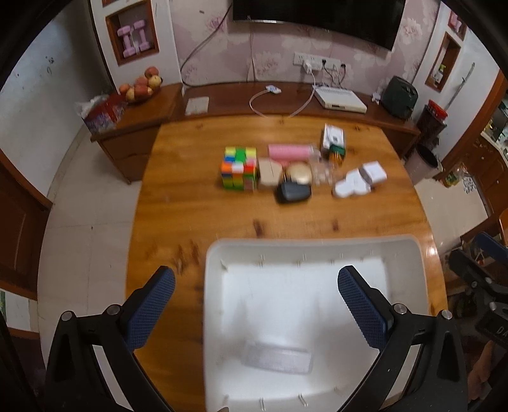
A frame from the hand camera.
viewer distance to the puzzle cube (centimetres) = 30.8
the puzzle cube width (centimetres) = 5.7
